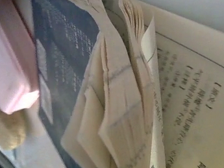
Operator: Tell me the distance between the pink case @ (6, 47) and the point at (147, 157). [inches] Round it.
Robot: About 8in.
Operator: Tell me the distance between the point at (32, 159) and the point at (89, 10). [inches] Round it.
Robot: About 11in.
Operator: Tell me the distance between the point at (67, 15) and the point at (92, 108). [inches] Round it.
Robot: About 3in.
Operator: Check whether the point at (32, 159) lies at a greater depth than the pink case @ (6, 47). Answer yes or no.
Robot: Yes
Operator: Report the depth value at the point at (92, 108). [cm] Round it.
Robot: It's roughly 7cm from the lens.
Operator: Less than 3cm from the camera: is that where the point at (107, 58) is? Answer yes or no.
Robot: No
